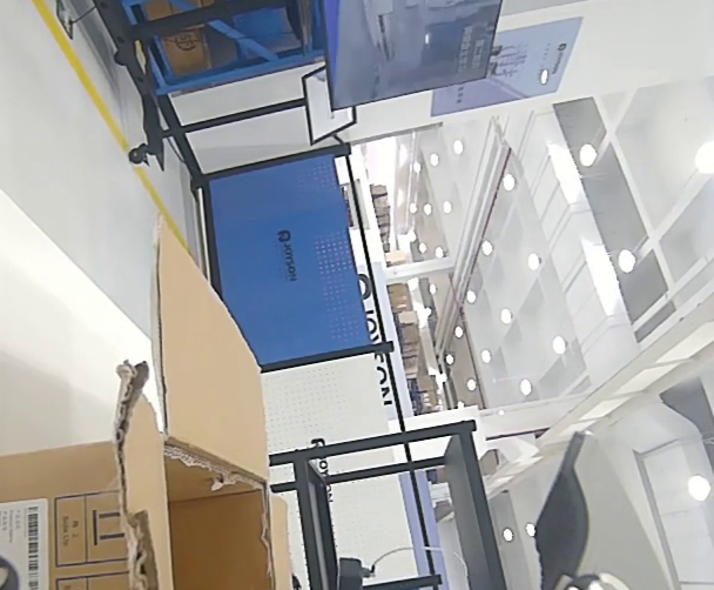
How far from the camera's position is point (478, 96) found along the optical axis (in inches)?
161.44

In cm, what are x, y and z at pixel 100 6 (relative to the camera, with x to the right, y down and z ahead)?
(-108.5, -121.7, 251.9)

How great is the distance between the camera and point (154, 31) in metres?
2.826

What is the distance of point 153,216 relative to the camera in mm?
3074

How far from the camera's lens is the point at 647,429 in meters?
5.748

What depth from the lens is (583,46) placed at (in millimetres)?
3935

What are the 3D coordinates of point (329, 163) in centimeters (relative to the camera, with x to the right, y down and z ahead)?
(-20.0, -89.4, 417.0)

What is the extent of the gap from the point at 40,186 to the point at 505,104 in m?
3.245

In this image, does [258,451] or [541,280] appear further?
[541,280]

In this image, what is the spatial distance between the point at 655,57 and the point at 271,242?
2781mm

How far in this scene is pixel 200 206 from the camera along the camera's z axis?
405.1 centimetres

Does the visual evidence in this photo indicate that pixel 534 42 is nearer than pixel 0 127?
No

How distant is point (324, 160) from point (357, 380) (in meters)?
1.611

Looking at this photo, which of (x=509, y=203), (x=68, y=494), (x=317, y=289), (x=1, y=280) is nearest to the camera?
(x=68, y=494)

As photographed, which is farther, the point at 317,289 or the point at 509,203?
the point at 509,203

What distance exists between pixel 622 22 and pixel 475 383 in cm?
369.9

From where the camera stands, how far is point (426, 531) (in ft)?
10.248

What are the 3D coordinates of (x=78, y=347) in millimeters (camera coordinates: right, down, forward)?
(-270, 47, 523)

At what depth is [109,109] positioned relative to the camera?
2708 mm

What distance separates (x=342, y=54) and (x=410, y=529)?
2.487 metres

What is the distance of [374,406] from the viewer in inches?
135.55

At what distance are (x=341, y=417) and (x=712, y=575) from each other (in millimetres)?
4335

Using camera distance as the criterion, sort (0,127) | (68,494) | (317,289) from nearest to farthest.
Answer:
1. (68,494)
2. (0,127)
3. (317,289)
